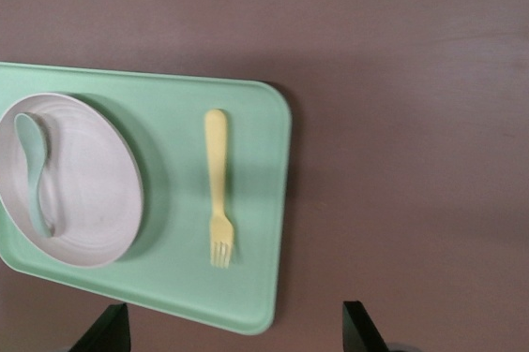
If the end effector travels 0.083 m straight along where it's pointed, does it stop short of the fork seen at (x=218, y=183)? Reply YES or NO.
YES.

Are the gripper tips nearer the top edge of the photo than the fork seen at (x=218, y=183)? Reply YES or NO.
NO.

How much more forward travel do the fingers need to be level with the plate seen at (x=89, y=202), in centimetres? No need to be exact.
Around 25 cm.

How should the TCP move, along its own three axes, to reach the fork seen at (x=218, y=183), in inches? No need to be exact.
1 in to the left / 1 in up / 8 in forward.

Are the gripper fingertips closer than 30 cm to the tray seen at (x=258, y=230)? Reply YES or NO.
YES.

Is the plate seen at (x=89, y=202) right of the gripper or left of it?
Left.

